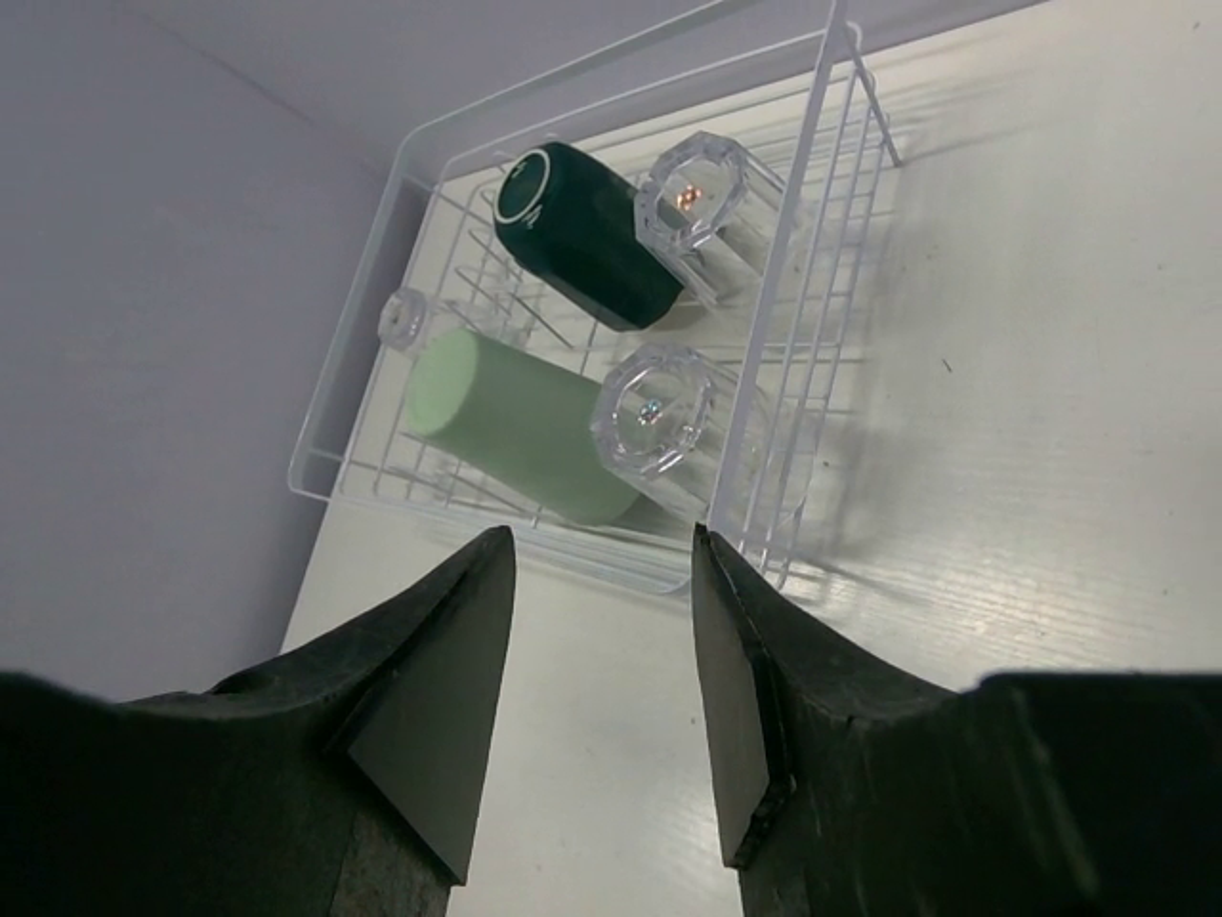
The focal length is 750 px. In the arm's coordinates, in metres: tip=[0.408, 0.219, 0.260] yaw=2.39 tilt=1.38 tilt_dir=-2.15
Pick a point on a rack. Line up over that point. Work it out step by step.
Rack: at (812, 287)
Spot straight below the gripper: (1002, 684)
Offset right in the picture ~ -0.059 m
Offset up in the picture ~ 0.229 m
Picture right, in the arm's axes = (cos(yaw), sin(yaw)) = (cos(2.39), sin(2.39)) = (-0.731, 0.683)
Picture up, in the arm's axes = (-sin(yaw), cos(yaw)) = (-0.683, -0.731)
Move = offset right * picture right + offset up * picture up = -0.059 * (-0.731, 0.683) + 0.229 * (-0.683, -0.731) = (-0.113, -0.208) m
New position = tip + move = (0.408, 0.219) + (-0.113, -0.208) = (0.295, 0.011) m
Distance to move = sqrt((-0.113)**2 + (-0.208)**2) = 0.237 m
Lined up already (within 0.02 m)? 0.237 >= 0.02, so no
